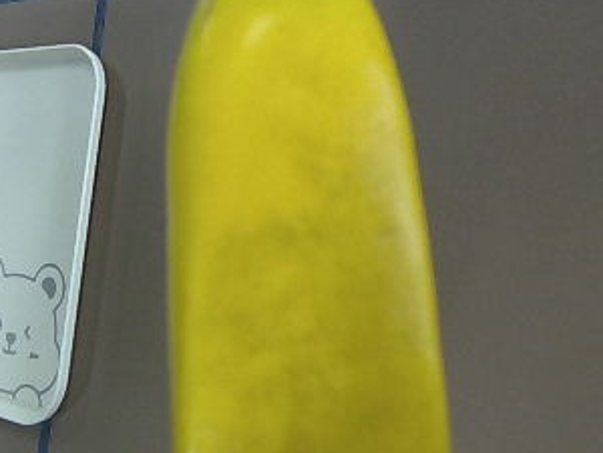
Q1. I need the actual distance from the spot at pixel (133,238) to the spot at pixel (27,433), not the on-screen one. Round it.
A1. 16 cm

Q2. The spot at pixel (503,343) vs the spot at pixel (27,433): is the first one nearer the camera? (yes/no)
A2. Yes

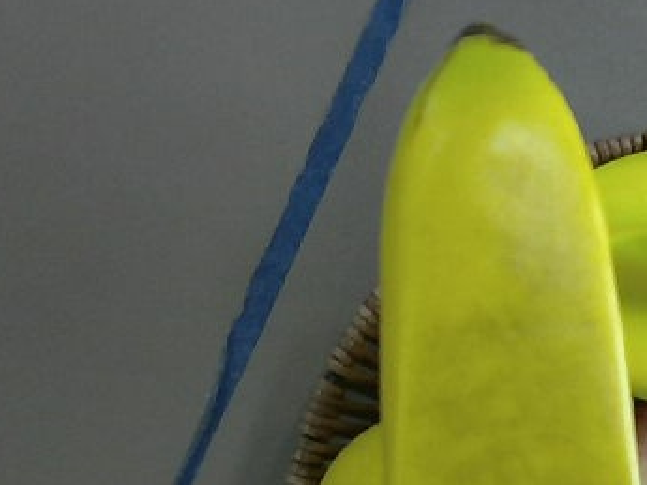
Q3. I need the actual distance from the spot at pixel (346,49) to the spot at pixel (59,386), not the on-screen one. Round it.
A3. 14 cm

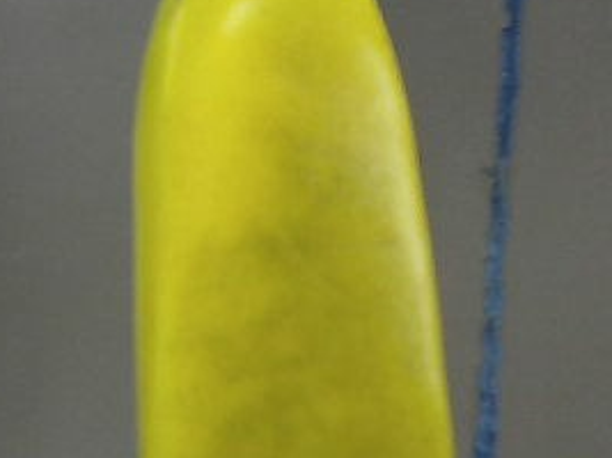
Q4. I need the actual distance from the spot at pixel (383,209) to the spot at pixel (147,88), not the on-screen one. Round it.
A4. 4 cm

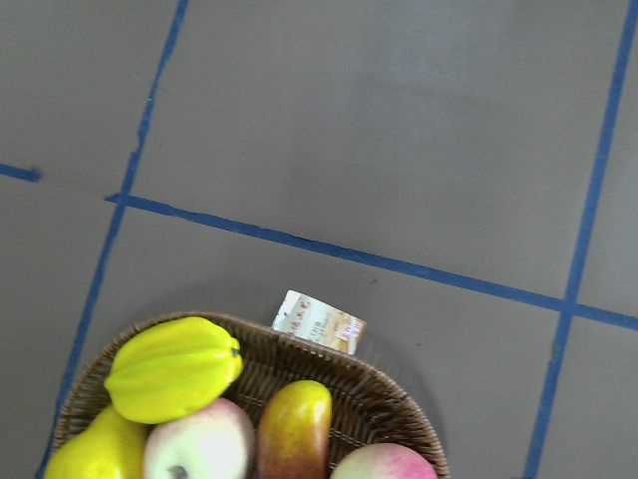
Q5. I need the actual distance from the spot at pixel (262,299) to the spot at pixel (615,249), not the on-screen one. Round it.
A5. 30 cm

